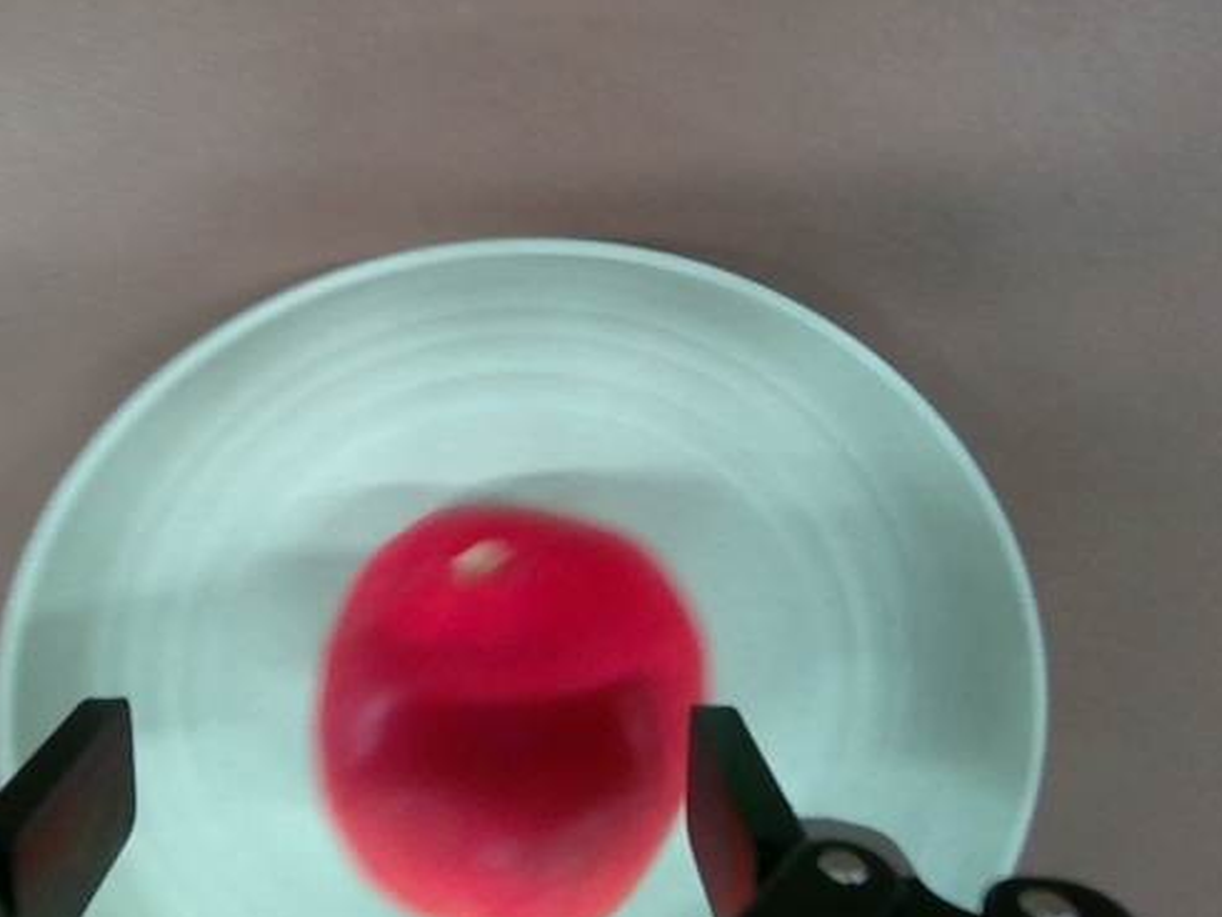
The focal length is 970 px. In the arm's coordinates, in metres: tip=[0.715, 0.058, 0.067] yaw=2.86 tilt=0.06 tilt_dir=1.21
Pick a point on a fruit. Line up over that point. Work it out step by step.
Fruit: at (513, 670)
Going straight down, the gripper lands at: (429, 646)
Offset right in the image ≈ 0.017 m
Offset up in the image ≈ -0.004 m
Image right, in the arm's axes = (cos(yaw), sin(yaw)) = (cos(2.86), sin(2.86)) = (-0.961, 0.278)
Image up, in the arm's axes = (-sin(yaw), cos(yaw)) = (-0.278, -0.961)
Move = offset right × image right + offset up × image up = 0.017 × (-0.961, 0.278) + (-0.004) × (-0.278, -0.961) = (-0.015, 0.009) m
Target = tip + move = (0.715, 0.058) + (-0.015, 0.009) = (0.700, 0.067) m
Distance to move = √((-0.015)² + 0.009²) = 0.017 m
Lined up before the move (within 0.02 m)? 0.017 < 0.02, so yes
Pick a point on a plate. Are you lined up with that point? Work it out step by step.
Plate: at (640, 391)
Going straight down, the gripper lands at: (429, 646)
Offset right in the image ≈ 0.046 m
Offset up in the image ≈ 0.047 m
Image right, in the arm's axes = (cos(yaw), sin(yaw)) = (cos(2.86), sin(2.86)) = (-0.961, 0.278)
Image up, in the arm's axes = (-sin(yaw), cos(yaw)) = (-0.278, -0.961)
Move = offset right × image right + offset up × image up = 0.046 × (-0.961, 0.278) + 0.047 × (-0.278, -0.961) = (-0.057, -0.032) m
Target = tip + move = (0.715, 0.058) + (-0.057, -0.032) = (0.658, 0.026) m
Distance to move = √((-0.057)² + (-0.032)²) = 0.065 m
Lined up (within 0.02 m)? 0.065 ≥ 0.02, so no
